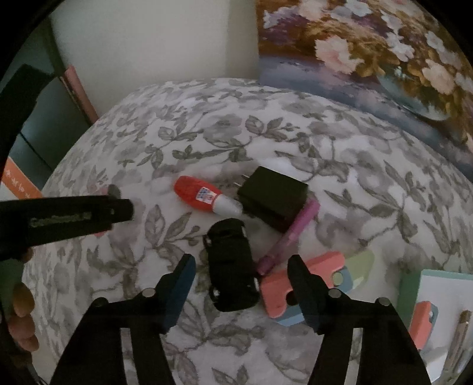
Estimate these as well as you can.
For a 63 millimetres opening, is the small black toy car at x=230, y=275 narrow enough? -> Yes.
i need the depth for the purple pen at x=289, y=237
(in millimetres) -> 140 millimetres.
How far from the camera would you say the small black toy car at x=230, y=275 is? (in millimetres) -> 117 millimetres.
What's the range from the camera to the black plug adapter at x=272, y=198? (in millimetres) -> 146 millimetres.
